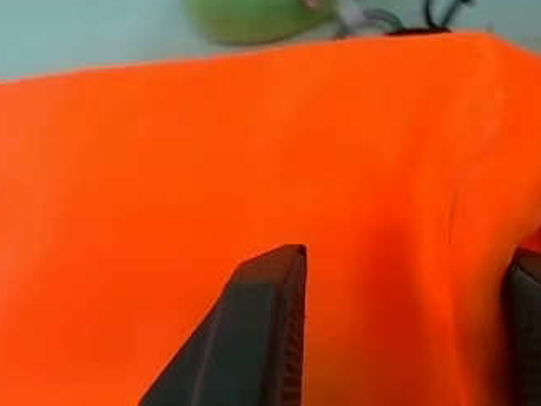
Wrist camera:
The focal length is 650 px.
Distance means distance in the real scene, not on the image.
The spot at pixel <493, 362> lies at a distance from the spot at pixel <452, 259> of about 15 mm.
In this image, the depth of the spot at pixel <192, 37> is roughly 223 mm.
The camera depth at the spot at pixel <498, 345> is 83 mm.
The estimated depth of the spot at pixel <452, 259> from the camera is 89 mm.
The camera depth at the spot at pixel <228, 324> is 75 mm.
In this image, the depth of the spot at pixel <536, 291> is roughly 76 mm.
The range from the camera to the spot at pixel <470, 225> is 91 mm.
